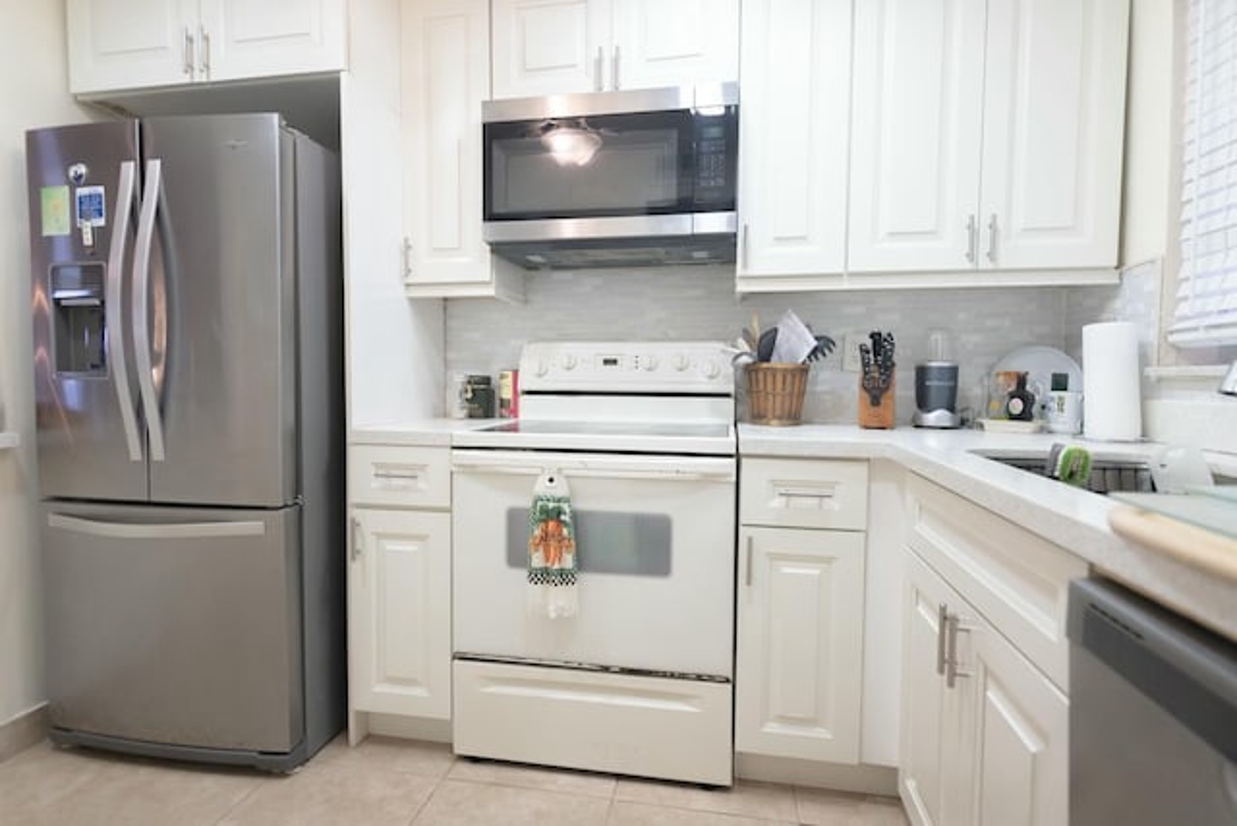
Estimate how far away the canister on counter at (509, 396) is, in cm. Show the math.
Opposite edges: (508, 369), (508, 418)
True span ~ 18.1 cm
Span in the image = 418 - 369 = 49 px
Focal length ~ 590 px
Distance from the camera = focal length * true span / span in the image = 590 * 18.1 / 49 = 217.9 cm
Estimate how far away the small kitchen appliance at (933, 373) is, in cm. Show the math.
Opposite edges: (937, 331), (937, 428)
True span ~ 30.5 cm
Span in the image = 428 - 331 = 97 px
Distance from the camera = focal length * true span / span in the image = 590 * 30.5 / 97 = 185.5 cm
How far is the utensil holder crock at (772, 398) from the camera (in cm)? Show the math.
Opposite edges: (745, 390), (806, 390)
True span ~ 19.2 cm
Span in the image = 806 - 745 = 61 px
Distance from the camera = focal length * true span / span in the image = 590 * 19.2 / 61 = 185.7 cm
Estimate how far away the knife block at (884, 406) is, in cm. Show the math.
Opposite edges: (891, 375), (891, 429)
True span ~ 17.0 cm
Span in the image = 429 - 375 = 54 px
Distance from the camera = focal length * true span / span in the image = 590 * 17.0 / 54 = 185.7 cm
